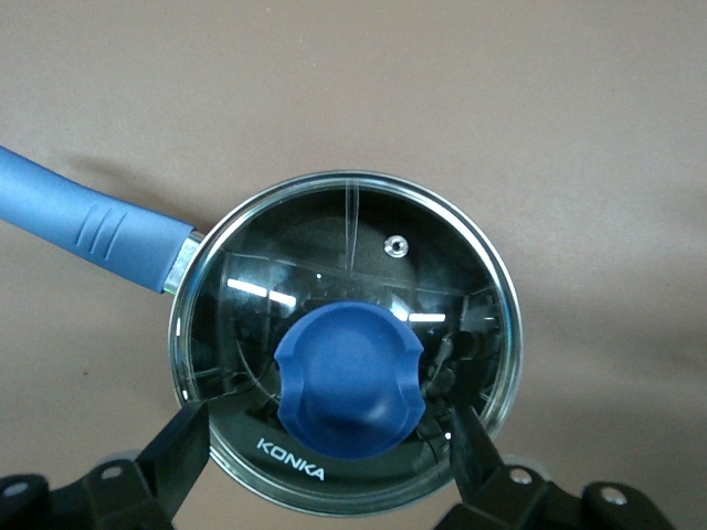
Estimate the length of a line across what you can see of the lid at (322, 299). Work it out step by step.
Actual size ≈ 16.6 cm
Edge pixels: (261, 193), (432, 490)
Apparent size = √((432 − 261)² + (490 − 193)²) = 343 px
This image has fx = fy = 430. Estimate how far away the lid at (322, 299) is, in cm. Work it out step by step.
Distance = focal length × actual size / apparent size = 430 × 16.6 / 343 = 20.8 cm
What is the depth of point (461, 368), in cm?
21.1
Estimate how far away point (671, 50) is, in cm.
29.3
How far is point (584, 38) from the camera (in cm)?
29.0
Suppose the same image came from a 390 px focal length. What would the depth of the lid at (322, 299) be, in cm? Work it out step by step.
Distance = focal length × actual size / apparent size = 390 × 16.6 / 343 = 18.9 cm
